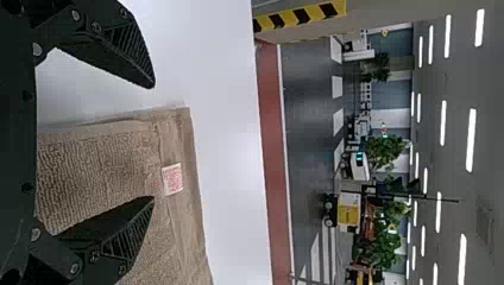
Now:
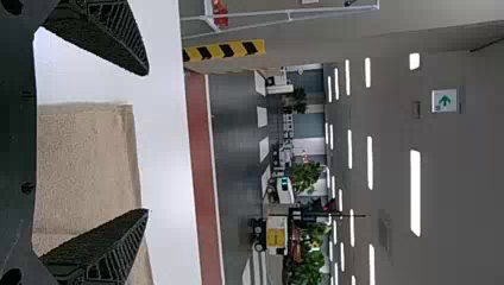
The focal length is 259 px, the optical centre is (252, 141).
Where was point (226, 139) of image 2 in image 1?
[297, 112]
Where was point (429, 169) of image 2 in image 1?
out of view
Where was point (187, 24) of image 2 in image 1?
out of view
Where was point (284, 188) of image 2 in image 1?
[359, 163]
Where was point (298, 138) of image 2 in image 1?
[377, 109]
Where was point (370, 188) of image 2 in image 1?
[468, 170]
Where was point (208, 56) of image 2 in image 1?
[281, 24]
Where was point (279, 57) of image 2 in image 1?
[363, 19]
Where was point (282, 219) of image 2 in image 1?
[355, 196]
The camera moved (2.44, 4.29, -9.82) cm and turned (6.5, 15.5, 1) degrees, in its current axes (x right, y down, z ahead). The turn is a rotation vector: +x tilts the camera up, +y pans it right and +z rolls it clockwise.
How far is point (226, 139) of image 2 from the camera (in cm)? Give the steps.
Match in image 1: (297, 112)
Lens distortion: small
Without the rotation = (297, 112) rotated by (-6.5, -15.5, -1) degrees = (226, 142)
Parallax in y = 142 - 139 = 3 px, too small to triangulate
Depth ≈ 390.9 cm
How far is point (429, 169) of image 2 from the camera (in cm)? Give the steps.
Match in image 1: out of view, so can't triangulate
Depth ≈ 335.0 cm
